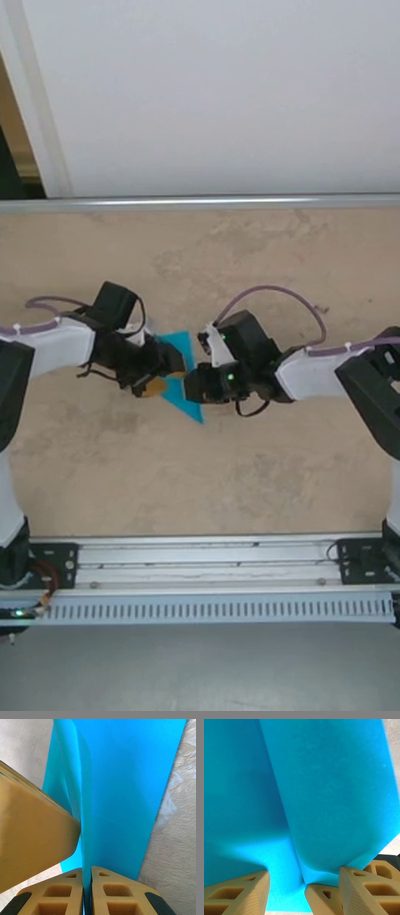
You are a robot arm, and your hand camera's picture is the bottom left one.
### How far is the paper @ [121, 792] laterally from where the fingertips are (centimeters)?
1.7 centimeters right

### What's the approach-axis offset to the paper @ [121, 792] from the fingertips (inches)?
0.5 inches

